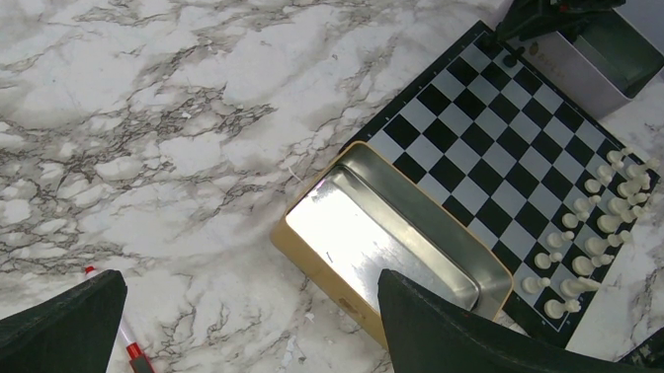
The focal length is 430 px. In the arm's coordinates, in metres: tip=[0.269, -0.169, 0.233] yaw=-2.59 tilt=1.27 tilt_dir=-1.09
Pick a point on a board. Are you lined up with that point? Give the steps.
Board: at (483, 133)
Going straight down, the gripper lands at: (207, 349)
Offset right in the image ≈ 0.287 m
Offset up in the image ≈ 0.227 m
Image right, in the arm's axes = (cos(yaw), sin(yaw)) = (cos(-2.59), sin(-2.59)) = (-0.852, -0.524)
Image up, in the arm's axes = (-sin(yaw), cos(yaw)) = (0.524, -0.852)
Move = offset right × image right + offset up × image up = 0.287 × (-0.852, -0.524) + 0.227 × (0.524, -0.852) = (-0.126, -0.344) m
Target = tip + move = (0.269, -0.169) + (-0.126, -0.344) = (0.143, -0.513) m
Distance to move = √((-0.126)² + (-0.344)²) = 0.366 m
Lined up (within 0.02 m)? 0.366 ≥ 0.02, so no
